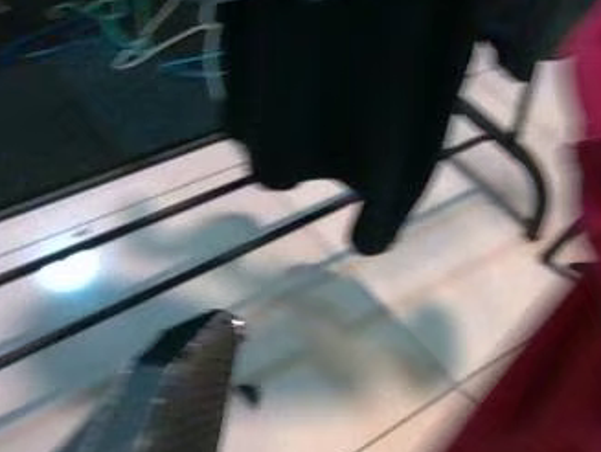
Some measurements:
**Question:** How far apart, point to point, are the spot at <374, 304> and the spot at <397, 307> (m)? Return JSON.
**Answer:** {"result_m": 0.036}

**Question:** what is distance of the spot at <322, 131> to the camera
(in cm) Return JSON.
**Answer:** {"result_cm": 85.2}

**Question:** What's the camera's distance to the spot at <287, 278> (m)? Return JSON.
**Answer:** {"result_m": 1.123}

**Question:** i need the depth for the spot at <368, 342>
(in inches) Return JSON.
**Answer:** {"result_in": 41.1}

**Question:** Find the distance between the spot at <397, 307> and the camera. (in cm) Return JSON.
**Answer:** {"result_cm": 109.5}

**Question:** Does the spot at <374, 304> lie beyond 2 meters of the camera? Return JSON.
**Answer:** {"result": false}

